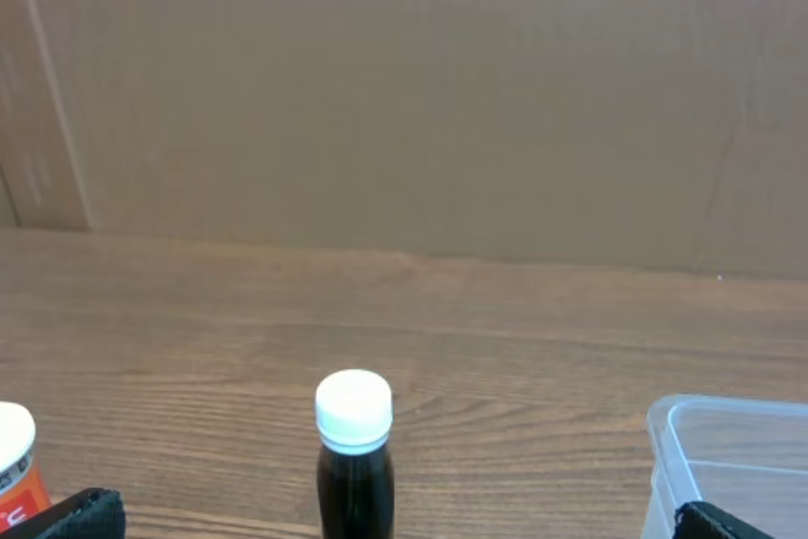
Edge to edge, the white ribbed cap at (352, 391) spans three centimetres.
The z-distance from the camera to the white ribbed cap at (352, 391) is twenty-two centimetres.
